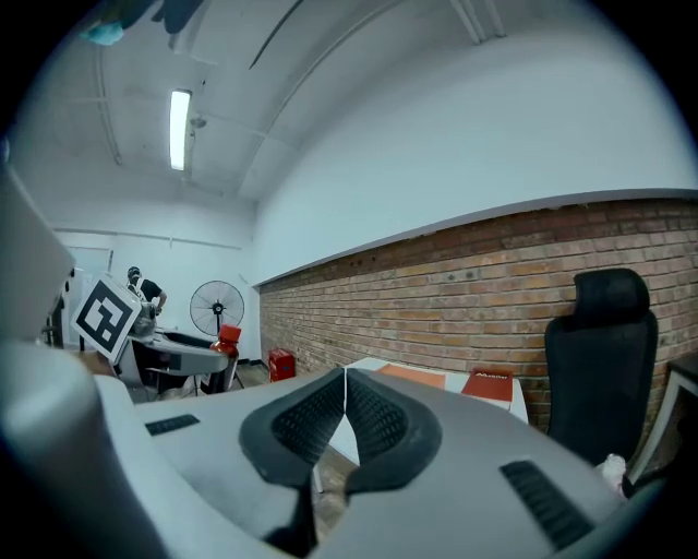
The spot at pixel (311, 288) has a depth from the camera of 147 cm.
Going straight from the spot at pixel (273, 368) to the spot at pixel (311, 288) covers 102 cm.
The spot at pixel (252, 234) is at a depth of 276 cm.
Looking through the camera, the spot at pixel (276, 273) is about 175 cm away.
